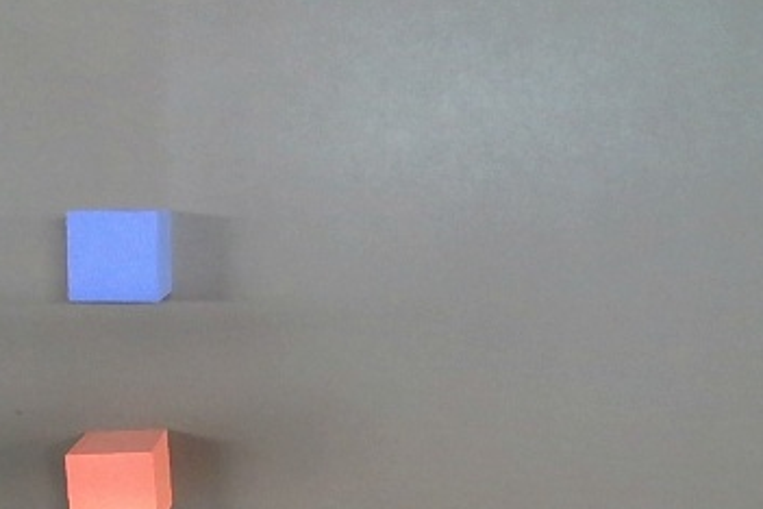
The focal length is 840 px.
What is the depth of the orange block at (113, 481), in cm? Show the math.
True span ≈ 7.1 cm
Edges: (68, 481), (170, 481)
Apparent span = 170 - 68 = 102 px
Depth = focal length · true span / apparent span = 840 · 7.1 / 102 = 58.5 cm
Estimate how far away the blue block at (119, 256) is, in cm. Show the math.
True span ≈ 6.6 cm
Edges: (68, 256), (170, 256)
Apparent span = 170 - 68 = 102 px
Depth = focal length · true span / apparent span = 840 · 6.6 / 102 = 54.4 cm
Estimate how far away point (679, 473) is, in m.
0.637
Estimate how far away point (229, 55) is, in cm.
58.7
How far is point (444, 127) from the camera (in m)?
0.594
